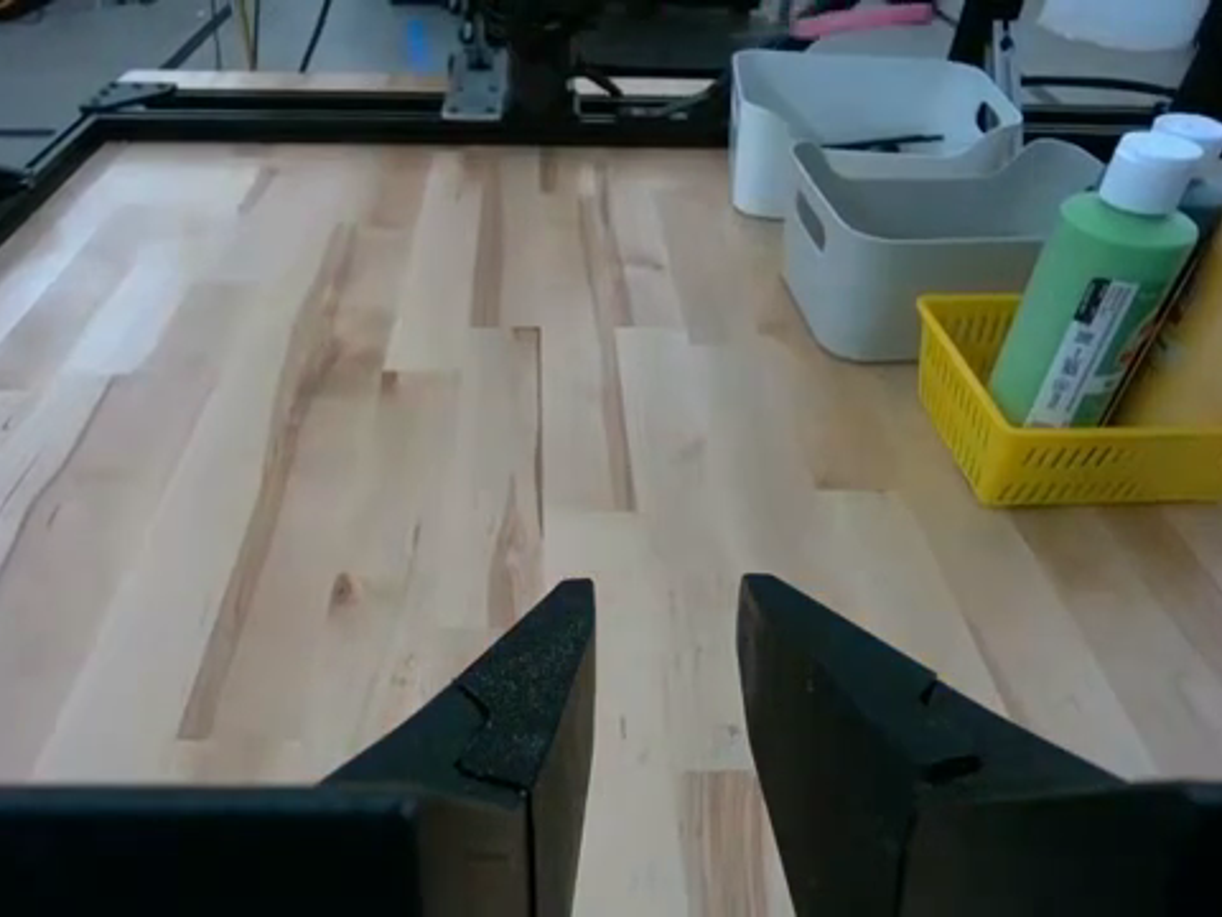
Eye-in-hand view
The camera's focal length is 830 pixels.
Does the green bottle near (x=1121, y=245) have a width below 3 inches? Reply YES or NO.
YES.
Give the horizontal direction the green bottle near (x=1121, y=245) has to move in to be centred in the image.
left
